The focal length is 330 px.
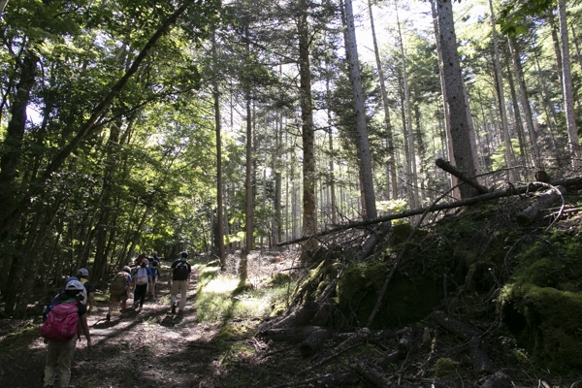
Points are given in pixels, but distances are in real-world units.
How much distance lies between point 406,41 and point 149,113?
1748cm

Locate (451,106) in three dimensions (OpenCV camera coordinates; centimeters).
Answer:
(361, -197, 749)

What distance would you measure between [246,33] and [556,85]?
38.4m

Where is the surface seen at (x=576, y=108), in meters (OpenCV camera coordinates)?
(26.64, -8.01, 31.08)

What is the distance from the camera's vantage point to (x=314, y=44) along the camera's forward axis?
1488 centimetres

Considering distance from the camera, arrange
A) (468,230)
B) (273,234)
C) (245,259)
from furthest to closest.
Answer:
1. (273,234)
2. (245,259)
3. (468,230)

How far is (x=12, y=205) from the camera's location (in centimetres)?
853

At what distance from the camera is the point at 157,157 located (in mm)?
17359

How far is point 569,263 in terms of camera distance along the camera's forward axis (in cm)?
392

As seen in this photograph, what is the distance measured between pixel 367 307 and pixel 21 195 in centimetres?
897

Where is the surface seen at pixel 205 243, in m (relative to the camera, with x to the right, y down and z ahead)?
(-11.77, 6.85, 45.69)

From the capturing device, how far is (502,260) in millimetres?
4852

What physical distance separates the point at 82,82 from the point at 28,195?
10.2 ft

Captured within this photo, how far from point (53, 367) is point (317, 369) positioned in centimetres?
397

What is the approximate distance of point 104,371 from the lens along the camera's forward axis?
596 cm

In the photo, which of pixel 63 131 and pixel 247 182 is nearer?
pixel 63 131

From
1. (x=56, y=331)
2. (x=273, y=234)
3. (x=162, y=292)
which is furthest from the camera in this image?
(x=273, y=234)

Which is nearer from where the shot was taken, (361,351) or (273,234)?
(361,351)

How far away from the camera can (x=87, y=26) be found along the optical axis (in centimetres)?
766

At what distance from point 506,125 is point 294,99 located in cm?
1306

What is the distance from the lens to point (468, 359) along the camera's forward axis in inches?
151

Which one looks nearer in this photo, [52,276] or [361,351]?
[361,351]

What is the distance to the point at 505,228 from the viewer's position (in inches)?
207
